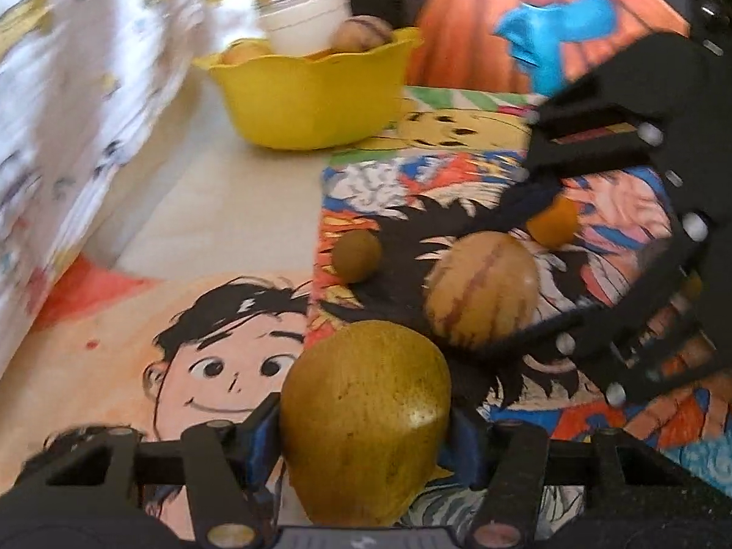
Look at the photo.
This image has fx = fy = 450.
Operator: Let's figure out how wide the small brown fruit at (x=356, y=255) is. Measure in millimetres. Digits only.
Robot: 27
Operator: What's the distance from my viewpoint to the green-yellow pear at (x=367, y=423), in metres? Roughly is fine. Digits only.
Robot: 0.12
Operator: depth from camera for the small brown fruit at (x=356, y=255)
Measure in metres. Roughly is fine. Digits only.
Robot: 0.24
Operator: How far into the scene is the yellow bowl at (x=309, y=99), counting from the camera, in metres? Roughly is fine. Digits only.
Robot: 0.34
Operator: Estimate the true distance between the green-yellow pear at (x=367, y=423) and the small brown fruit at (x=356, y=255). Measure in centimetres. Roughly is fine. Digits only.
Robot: 13
